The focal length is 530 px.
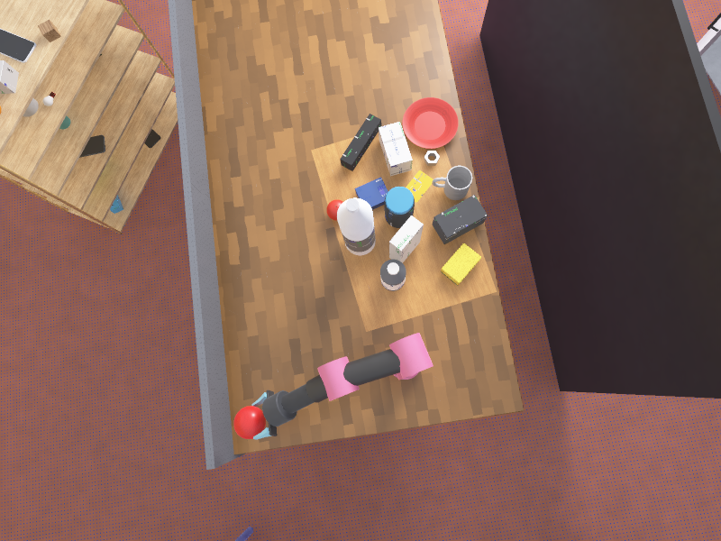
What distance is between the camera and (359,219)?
124.6 cm

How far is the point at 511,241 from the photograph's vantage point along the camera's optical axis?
7.530 feet

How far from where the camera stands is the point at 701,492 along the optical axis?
2047 mm

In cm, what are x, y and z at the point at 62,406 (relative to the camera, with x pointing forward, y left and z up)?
(225.5, 126.7, -57.7)

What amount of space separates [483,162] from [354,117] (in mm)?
969

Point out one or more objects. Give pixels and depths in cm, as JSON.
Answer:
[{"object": "plate", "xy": [430, 123], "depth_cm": 157.2}, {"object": "sponge", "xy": [460, 264], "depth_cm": 144.7}, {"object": "bottle", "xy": [357, 225], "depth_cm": 126.0}]

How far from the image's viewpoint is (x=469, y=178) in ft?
4.835

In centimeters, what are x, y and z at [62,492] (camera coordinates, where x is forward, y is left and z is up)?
(218.1, 122.6, -91.4)

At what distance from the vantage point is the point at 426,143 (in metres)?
1.549

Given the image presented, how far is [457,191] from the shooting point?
1.453m

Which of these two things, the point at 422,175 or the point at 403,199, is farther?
the point at 422,175

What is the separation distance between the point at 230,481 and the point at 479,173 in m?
1.683

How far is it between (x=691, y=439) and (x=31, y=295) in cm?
284.0

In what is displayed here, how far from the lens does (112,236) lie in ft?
7.884

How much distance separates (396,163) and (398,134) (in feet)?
0.286

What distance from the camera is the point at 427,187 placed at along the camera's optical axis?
1.534 metres

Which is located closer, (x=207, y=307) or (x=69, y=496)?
(x=207, y=307)
